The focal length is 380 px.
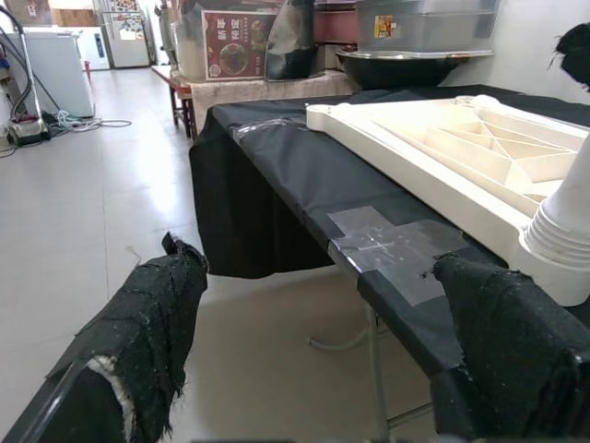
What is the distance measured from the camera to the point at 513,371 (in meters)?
0.07

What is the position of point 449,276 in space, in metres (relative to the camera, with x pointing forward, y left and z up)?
(0.101, -0.040, -0.015)

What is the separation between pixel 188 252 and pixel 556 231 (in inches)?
11.19

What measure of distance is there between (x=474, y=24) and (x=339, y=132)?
699mm

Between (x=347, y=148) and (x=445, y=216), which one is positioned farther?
(x=347, y=148)

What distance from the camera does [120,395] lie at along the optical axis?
0.204ft

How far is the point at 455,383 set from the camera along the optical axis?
0.281 ft

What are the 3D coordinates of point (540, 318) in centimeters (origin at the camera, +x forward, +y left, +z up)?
(6.8, -4.4, -1.8)

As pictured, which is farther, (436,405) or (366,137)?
(366,137)

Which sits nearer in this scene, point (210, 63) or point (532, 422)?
point (532, 422)

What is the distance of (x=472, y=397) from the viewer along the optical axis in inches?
3.22

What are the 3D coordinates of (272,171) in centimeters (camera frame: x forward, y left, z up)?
(54.0, 3.9, 7.3)

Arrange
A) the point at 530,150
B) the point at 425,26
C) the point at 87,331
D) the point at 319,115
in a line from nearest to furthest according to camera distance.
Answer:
the point at 87,331 → the point at 530,150 → the point at 319,115 → the point at 425,26

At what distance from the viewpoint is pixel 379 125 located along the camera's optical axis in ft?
2.12

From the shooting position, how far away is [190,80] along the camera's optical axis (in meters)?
1.24

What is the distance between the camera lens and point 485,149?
51.3 centimetres

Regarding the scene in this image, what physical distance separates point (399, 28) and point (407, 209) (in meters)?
0.81

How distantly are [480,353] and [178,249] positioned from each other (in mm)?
77

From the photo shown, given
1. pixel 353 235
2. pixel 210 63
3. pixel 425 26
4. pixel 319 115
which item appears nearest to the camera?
pixel 353 235

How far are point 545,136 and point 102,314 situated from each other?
72.6 centimetres

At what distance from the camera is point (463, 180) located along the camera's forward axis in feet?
1.37

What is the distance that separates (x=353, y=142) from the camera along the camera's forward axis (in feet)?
1.98

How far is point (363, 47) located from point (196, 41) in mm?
531
